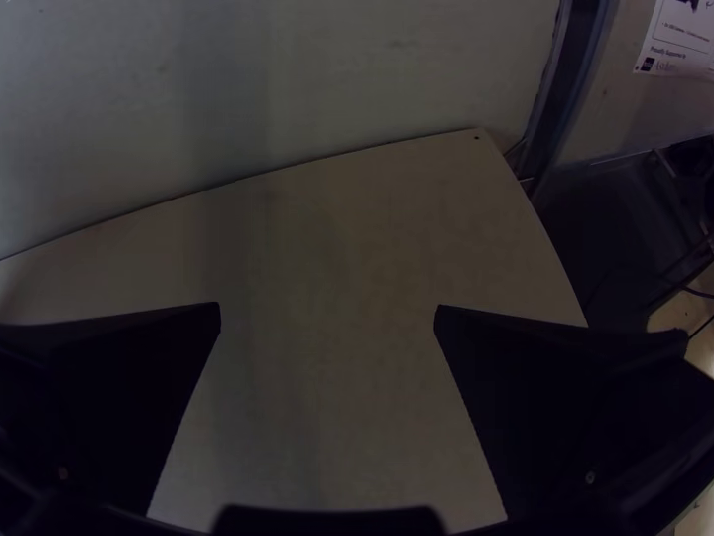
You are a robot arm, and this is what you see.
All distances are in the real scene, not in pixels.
The direct distance between the point at (252, 385) and the point at (220, 214) works out to 8.6 inches.
From the camera's viewpoint, the farther of the point at (220, 214) and the point at (252, 385) is the point at (220, 214).
Looking through the camera, the point at (568, 155) is about 21.8 inches away.
The point at (352, 281) sits 14.1 inches from the camera.
In camera coordinates, the point at (403, 331) has a depth of 13.1 inches.
The 3D distance between the point at (484, 405) and the point at (419, 134) comes to 17.0 inches.
Of the pair the point at (484, 405) and the point at (419, 134), the one farther out is the point at (419, 134).
The distance of the point at (568, 155) from the point at (352, 281) is about 20.4 inches.
